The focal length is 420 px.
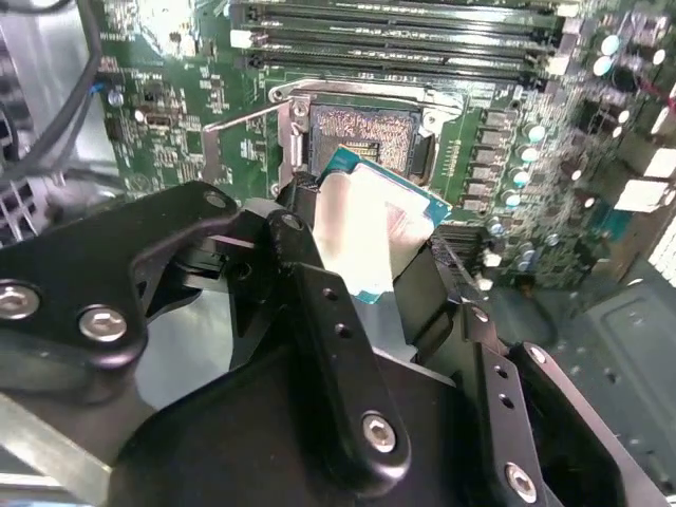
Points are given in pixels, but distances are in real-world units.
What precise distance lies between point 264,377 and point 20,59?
0.256 metres

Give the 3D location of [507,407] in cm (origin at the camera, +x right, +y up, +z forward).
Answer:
(3.5, -3.2, 8.6)

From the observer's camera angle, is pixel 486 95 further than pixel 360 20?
Yes

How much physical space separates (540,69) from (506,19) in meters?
0.029

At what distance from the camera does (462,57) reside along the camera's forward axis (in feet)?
0.677

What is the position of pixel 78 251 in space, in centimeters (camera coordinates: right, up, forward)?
(-4.3, 0.0, 6.9)

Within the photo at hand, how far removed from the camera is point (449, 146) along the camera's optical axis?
23.5 centimetres

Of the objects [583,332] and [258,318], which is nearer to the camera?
[258,318]

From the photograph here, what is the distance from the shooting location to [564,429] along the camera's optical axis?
0.309ft

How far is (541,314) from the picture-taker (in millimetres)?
271

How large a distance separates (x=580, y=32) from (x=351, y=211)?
0.160 meters

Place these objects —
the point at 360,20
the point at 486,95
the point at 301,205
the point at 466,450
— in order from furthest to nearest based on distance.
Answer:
the point at 486,95 > the point at 360,20 > the point at 301,205 > the point at 466,450

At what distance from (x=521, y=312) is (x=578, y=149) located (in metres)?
0.106

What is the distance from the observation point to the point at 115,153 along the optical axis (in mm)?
242

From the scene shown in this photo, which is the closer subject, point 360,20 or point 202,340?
point 360,20

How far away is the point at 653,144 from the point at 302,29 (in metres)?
0.184

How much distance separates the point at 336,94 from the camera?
217 millimetres

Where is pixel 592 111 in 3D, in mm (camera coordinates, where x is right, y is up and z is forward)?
(134, 73, 216)

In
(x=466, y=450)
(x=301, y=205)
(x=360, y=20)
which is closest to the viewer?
(x=466, y=450)

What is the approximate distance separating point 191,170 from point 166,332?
9.6cm

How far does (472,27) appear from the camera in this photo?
0.652 feet

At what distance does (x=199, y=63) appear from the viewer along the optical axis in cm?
21.3

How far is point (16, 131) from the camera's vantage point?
0.246 meters
